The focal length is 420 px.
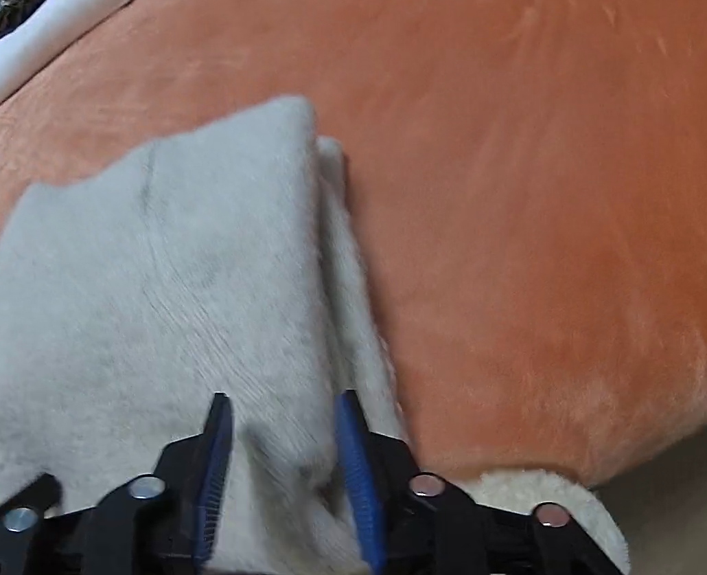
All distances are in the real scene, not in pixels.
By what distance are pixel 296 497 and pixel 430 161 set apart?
0.659 ft

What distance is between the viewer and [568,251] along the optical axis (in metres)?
0.199

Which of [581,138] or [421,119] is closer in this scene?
[581,138]

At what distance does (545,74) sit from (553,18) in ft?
0.315

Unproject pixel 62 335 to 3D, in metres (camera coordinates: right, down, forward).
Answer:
(-0.162, 0.027, 0.199)

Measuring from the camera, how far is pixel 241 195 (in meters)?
0.210

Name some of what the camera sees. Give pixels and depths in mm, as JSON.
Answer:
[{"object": "orange blanket", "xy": [588, 129], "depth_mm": 228}]

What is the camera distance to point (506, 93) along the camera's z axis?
10.29 inches

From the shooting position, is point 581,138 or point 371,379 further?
point 581,138

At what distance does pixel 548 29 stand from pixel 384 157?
20.1cm

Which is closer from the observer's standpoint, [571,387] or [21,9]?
[571,387]

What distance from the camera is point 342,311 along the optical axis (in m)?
0.196

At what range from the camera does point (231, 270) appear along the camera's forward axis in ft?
0.620

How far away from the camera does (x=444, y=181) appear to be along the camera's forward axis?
0.793 feet

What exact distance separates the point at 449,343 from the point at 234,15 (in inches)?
20.20

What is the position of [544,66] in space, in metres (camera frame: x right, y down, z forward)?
(0.148, -0.161, 0.264)

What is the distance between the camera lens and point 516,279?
0.201 meters

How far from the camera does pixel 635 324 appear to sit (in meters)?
0.170
